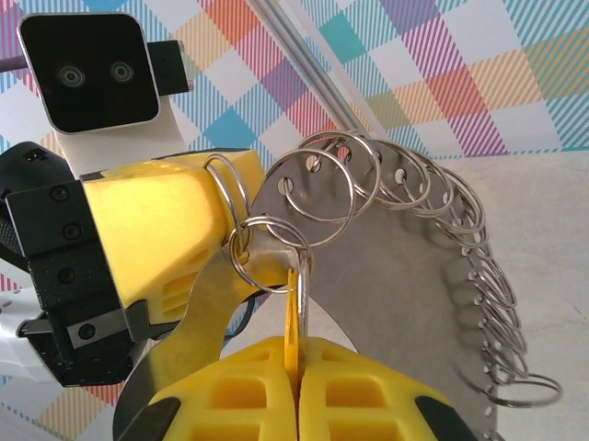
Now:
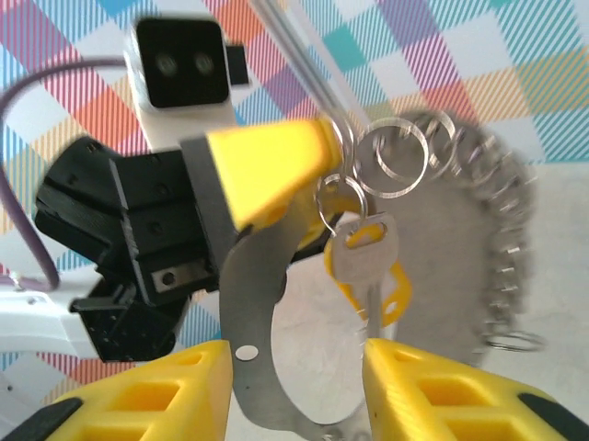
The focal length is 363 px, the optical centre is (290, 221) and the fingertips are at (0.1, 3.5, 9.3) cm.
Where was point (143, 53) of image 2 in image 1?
[34, 64]
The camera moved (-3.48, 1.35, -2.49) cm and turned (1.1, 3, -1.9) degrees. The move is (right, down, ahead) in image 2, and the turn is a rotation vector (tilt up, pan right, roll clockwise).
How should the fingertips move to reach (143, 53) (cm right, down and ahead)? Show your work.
Match in image 1: (34, 64)
Lens distortion: small
With the camera's turn undone = (34, 64) rotated by (-1.1, -3, 1.9) degrees = (12, 57)
Disparity in x = 12 − 143 = -131 px
Pixels from centre = 12 − 290 = -278 px
Depth = (focal length × move right − pixels from centre × move ahead) ÷ disparity = (363 × (-3.48) − (-278) × (-2.49)) ÷ (-131) = (-1263.24 − 692.22) ÷ (-131) = -1955.46 ÷ (-131) = 14.9 cm
Right of the camera = (x − centre x) × depth ÷ focal length = (143 − 290) × 14.9 ÷ 363 = -6.0 cm
Down from the camera = (y − centre y) × depth ÷ focal length = (53 − 221) × 14.9 ÷ 363 = -6.9 cm
From the fingertips = (right, down, depth) − fingertips = (-6.0, -6.9, 14.9) − (0.1, 3.5, 9.3) = (-6.1, -10.4, 5.6) cm
Would the fingertips close on that exact spot? no
